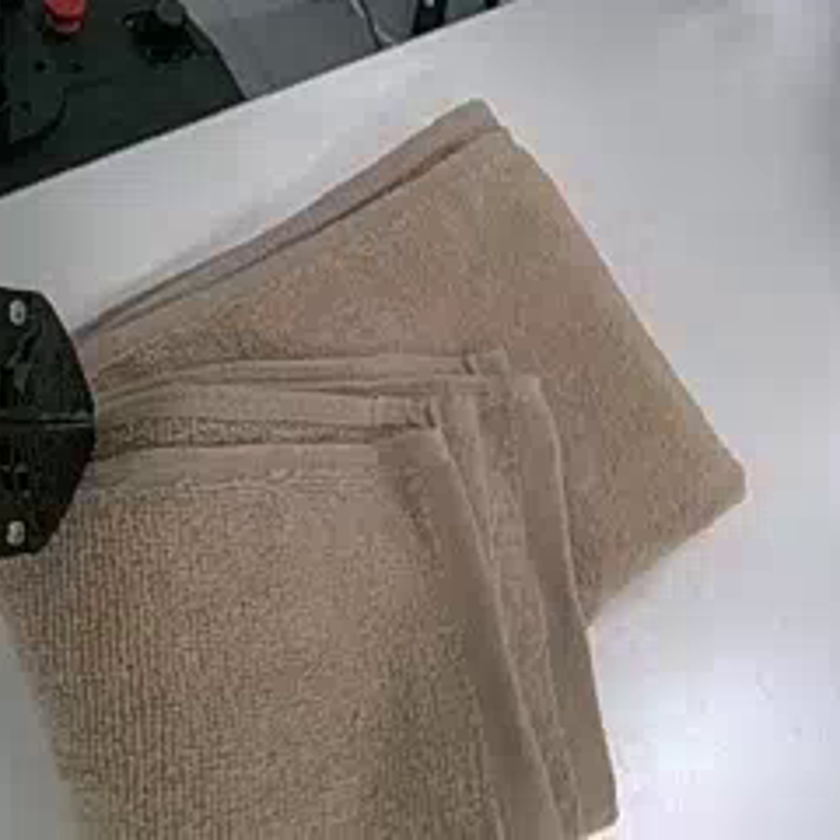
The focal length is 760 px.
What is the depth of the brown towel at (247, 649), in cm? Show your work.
True span: about 14.7 cm
Opposite edges: (25, 664), (500, 632)
Span in pixels = sqrt((500 - 25)^2 + (664 - 632)^2) = 476 px
Depth = focal length * true span / span in pixels = 760 * 14.7 / 476 = 23.5 cm
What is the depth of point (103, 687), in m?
0.21
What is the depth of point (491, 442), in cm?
27.4
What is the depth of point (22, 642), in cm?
20.6
